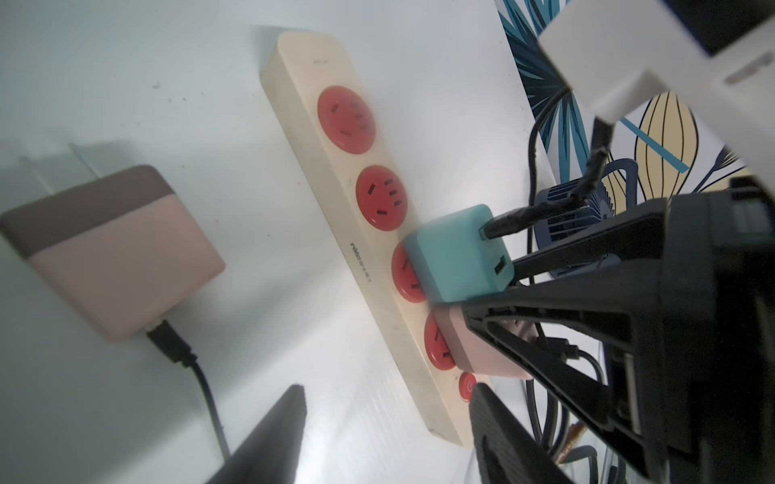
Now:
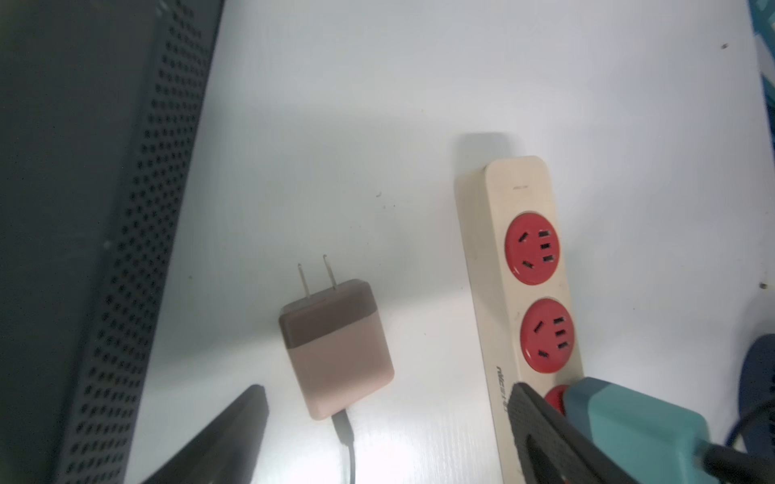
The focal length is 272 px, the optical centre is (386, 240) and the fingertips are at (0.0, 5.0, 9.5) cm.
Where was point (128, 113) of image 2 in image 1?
out of view
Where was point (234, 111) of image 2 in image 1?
out of view
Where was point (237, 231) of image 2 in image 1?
out of view
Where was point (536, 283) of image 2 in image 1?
[360, 152]
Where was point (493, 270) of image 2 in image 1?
[315, 147]
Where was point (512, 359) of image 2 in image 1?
[357, 226]
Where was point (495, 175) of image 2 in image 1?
[289, 48]
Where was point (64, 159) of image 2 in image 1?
out of view
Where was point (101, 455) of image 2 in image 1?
out of view
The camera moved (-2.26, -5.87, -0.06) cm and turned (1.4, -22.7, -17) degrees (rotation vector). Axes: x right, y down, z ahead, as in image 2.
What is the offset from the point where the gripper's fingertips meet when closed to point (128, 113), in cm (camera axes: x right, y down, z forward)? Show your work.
Match in image 1: out of view, so can't triangulate
Depth by eye ~ 8.3 cm
Right of the camera ~ -7.9 cm
Down from the camera ~ -3.6 cm
Offset = (right, down, depth) - fingertips = (-7.9, -3.6, 8.3) - (0.0, 5.0, 9.5) = (-7.9, -8.6, -1.2) cm
Between the fingers? no
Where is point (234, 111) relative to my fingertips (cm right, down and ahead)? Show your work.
Match in image 1: out of view, so can't triangulate
Depth by eye ~ 13.2 cm
Right of the camera ~ -7.4 cm
Down from the camera ~ -5.9 cm
Offset = (right, down, depth) - fingertips = (-7.4, -5.9, 13.2) - (0.0, 5.0, 9.5) = (-7.4, -10.9, 3.7) cm
Between the fingers? no
